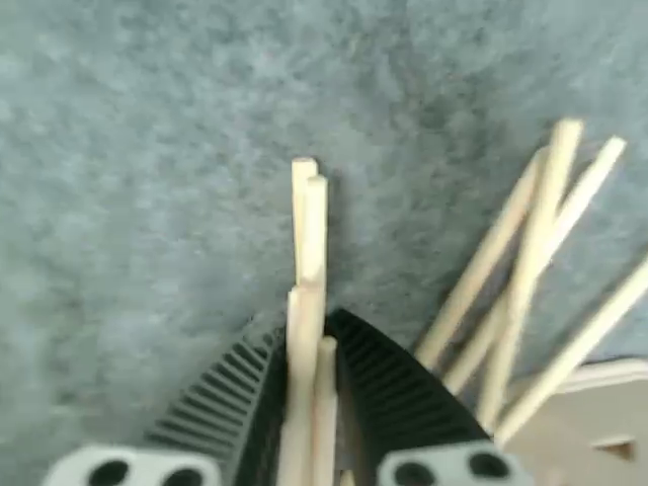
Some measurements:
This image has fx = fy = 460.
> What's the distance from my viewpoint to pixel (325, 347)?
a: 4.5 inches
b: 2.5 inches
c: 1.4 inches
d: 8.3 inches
a: 4.5 inches
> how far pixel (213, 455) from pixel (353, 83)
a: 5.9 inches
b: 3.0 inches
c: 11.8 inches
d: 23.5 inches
b: 3.0 inches
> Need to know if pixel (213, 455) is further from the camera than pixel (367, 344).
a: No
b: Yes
a: No
